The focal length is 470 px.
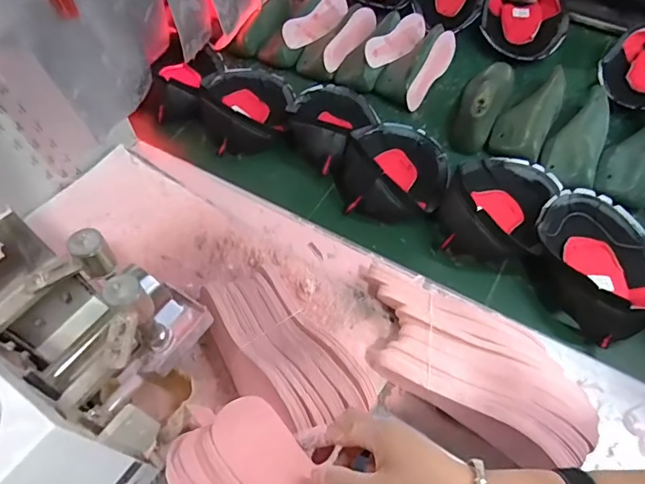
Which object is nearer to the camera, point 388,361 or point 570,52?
point 388,361

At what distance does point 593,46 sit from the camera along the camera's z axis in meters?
1.001

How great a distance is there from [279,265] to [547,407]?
381 millimetres

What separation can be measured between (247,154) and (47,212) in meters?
0.322

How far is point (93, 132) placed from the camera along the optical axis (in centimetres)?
74.9

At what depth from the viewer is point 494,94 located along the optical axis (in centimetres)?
77.6

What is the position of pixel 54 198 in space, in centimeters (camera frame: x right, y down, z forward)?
(-40.8, -6.7, 74.6)

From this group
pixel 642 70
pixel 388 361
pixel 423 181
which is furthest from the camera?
pixel 642 70

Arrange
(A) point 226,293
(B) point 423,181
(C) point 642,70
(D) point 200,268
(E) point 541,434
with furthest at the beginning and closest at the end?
(C) point 642,70
(B) point 423,181
(D) point 200,268
(A) point 226,293
(E) point 541,434

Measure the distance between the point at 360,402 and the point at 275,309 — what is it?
15.7 cm

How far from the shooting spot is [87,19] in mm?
656

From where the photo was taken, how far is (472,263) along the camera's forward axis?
2.344ft

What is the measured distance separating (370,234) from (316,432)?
394 mm

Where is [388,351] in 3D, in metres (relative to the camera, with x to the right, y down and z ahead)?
(0.079, 0.130, 0.553)

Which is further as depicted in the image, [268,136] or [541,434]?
[268,136]

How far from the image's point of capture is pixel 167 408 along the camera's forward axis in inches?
22.02

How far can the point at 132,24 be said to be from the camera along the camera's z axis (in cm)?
72.5

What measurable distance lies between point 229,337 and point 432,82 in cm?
66.7

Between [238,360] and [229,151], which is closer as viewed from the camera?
[238,360]

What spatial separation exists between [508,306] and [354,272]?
0.230m

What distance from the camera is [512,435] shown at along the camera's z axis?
0.491 m

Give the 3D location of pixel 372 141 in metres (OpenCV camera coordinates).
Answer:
(0.084, -0.168, 0.788)

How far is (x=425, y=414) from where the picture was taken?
1.881 feet
